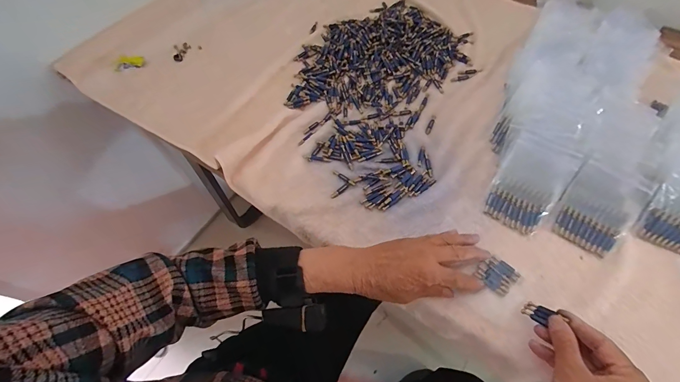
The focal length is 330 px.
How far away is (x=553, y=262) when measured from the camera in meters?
0.40

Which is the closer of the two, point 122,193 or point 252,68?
point 252,68

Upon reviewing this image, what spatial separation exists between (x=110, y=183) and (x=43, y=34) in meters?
0.36

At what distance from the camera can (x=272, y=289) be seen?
1.214 ft

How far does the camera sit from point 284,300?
383 mm

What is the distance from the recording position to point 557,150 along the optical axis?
1.399ft

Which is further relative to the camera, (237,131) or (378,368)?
(378,368)

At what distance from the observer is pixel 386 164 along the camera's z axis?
0.47 meters

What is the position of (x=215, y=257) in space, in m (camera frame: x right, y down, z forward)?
(-0.139, 0.073, 0.365)

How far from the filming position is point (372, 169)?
46.9 centimetres

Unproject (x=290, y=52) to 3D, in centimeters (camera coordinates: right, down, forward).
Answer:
(-9.2, -25.4, 60.4)

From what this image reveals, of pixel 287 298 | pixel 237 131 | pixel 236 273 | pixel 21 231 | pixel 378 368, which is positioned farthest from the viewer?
pixel 378 368

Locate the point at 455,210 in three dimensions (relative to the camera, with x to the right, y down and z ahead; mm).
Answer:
(153, 26, 435)

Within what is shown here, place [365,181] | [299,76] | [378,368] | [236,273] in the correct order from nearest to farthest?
1. [236,273]
2. [365,181]
3. [299,76]
4. [378,368]

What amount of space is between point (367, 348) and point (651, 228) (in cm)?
83.3

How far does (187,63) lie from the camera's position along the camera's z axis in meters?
0.61

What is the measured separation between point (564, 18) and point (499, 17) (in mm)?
124

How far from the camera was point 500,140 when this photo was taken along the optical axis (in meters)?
0.48

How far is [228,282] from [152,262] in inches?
3.13

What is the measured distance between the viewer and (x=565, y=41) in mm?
532

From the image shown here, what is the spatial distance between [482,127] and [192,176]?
31.95 inches

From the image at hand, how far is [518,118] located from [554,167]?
81mm
